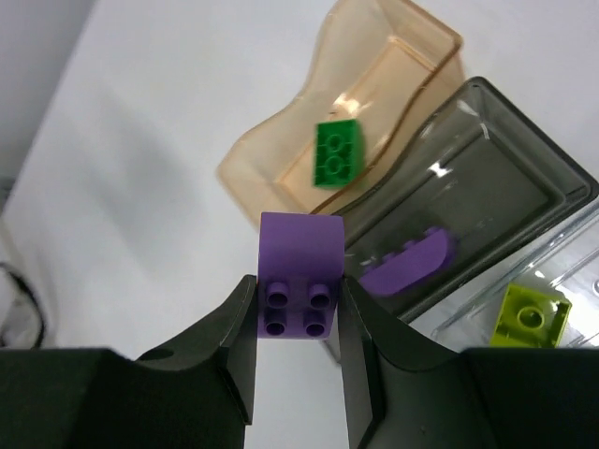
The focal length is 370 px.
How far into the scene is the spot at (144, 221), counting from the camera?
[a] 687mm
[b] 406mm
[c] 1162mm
[b]
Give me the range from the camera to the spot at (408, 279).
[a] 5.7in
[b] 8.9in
[b]
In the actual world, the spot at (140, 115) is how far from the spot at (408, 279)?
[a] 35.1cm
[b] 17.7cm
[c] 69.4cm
[a]
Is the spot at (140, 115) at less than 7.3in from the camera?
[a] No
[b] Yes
[a]
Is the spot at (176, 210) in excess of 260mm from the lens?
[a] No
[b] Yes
[b]
